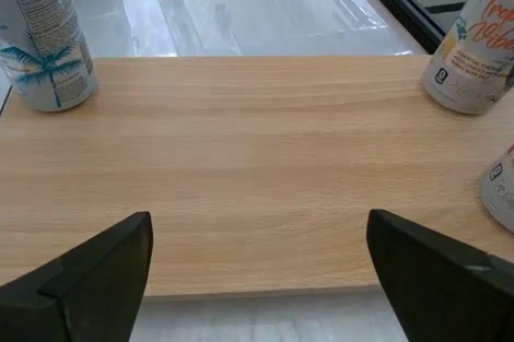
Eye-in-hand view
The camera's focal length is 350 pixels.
[request] Is the can seen at <20, 8> still farther away than 72 millimetres along the line the tool tip is pointing? Return a boolean.
[reply] True
[request] Looking through the gripper camera, what's the vertical distance between the gripper's aim line and the can seen at <20, 8>? Roughly is fine.
[reply] Up 73 millimetres.
[request] right shift needed to reach the can seen at <20, 8>? Return a boolean.
[reply] False
